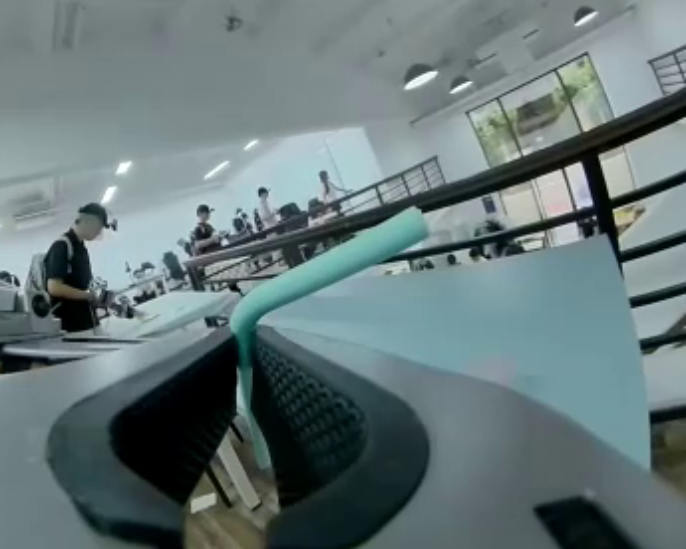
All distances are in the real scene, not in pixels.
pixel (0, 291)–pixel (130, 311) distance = 2.316 m
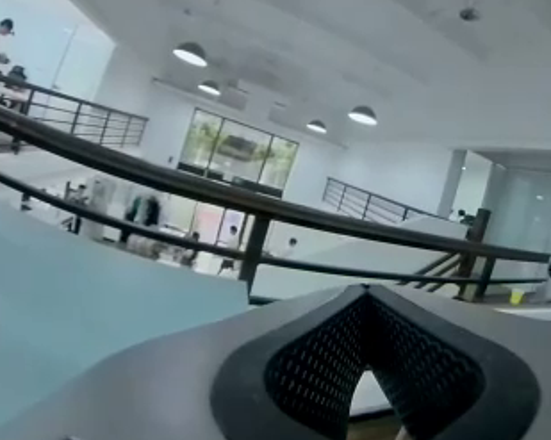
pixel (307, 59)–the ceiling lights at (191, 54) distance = 2.672 m
